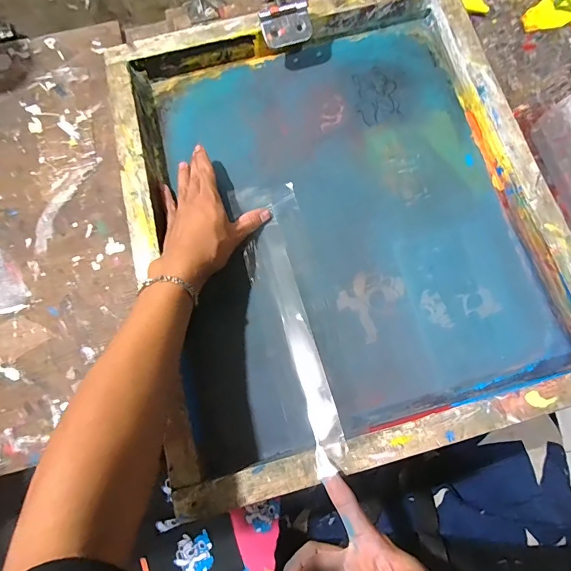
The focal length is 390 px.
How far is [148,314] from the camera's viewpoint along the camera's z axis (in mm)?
338

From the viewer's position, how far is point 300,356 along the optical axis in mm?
377

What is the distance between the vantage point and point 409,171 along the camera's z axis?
0.477 metres

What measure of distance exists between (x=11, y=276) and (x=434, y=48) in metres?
0.600

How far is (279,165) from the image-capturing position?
1.626 feet

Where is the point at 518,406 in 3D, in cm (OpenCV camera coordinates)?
(22.1, 11.4, 34.5)

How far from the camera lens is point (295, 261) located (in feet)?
1.484

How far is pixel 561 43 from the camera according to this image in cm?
51.4

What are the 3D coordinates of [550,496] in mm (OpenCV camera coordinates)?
(288, 229, 388)

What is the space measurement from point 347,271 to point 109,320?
273 millimetres

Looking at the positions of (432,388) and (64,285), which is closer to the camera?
(432,388)

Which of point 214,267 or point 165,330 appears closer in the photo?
point 165,330

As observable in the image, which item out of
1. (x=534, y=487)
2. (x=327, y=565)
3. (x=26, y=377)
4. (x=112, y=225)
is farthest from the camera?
(x=112, y=225)

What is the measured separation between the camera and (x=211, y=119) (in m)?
0.528

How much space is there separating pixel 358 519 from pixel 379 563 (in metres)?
0.034

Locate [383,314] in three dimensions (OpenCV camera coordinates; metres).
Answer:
(0.109, 0.033, 0.422)

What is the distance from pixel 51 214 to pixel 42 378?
19.7 centimetres

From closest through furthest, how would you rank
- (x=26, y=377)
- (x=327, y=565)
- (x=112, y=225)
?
(x=327, y=565) → (x=26, y=377) → (x=112, y=225)

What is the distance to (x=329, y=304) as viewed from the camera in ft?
1.414

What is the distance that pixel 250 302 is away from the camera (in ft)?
1.427

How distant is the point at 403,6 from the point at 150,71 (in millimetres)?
339

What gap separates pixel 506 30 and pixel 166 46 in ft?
1.476

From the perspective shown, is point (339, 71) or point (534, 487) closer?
point (534, 487)
